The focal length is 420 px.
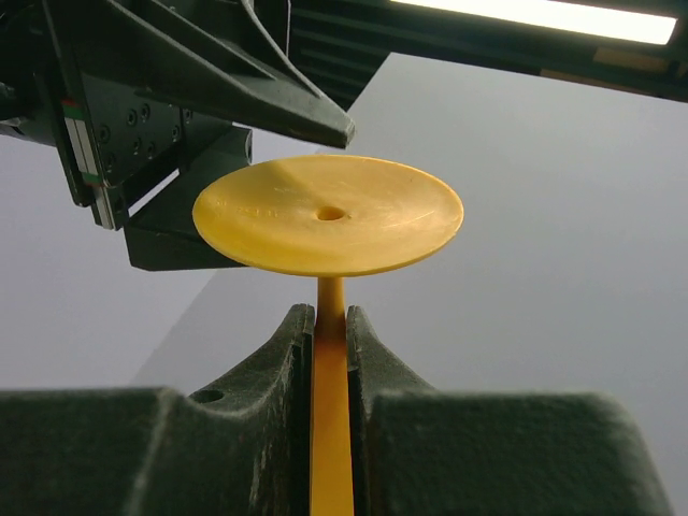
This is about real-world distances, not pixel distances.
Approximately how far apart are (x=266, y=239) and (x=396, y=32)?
2439mm

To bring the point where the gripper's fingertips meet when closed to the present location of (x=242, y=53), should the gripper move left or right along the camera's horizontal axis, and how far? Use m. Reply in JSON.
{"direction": "left", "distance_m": 0.029}

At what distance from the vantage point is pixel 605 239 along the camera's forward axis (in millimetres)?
604

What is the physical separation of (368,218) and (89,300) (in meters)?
0.703

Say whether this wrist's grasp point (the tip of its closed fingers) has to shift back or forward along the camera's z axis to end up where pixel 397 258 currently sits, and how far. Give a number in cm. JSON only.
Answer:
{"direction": "back", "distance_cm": 4.7}

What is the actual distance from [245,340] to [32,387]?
0.339m

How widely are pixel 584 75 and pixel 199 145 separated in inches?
81.65

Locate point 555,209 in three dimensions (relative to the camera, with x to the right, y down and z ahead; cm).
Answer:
(32.3, -8.1, 65.0)

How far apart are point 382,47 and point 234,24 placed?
249.9cm

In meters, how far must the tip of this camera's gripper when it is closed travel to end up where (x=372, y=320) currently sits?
0.540

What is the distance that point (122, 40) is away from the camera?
11.0cm

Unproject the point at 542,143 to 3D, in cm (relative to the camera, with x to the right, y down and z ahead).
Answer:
(33.1, -20.0, 71.0)

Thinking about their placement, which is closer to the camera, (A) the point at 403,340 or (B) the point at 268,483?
(B) the point at 268,483

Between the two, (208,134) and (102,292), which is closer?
(208,134)

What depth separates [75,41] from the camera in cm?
11.3

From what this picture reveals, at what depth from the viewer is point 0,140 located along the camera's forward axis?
50.1 cm

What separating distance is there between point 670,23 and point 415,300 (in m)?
1.637

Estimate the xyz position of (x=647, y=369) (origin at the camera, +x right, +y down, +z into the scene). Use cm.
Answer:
(37.6, 13.5, 52.1)

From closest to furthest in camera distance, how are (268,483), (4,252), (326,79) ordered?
(268,483) < (4,252) < (326,79)

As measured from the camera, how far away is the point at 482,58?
2.037 meters

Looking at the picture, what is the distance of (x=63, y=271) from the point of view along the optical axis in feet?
2.051

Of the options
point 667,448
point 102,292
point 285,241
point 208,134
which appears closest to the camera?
point 285,241

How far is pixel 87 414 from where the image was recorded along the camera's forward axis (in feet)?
0.107

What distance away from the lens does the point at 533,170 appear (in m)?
0.693

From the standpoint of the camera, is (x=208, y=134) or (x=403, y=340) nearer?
(x=208, y=134)

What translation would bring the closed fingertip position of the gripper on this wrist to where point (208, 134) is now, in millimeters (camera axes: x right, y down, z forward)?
(-60, -79, 50)

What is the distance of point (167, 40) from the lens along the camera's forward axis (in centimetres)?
10.8
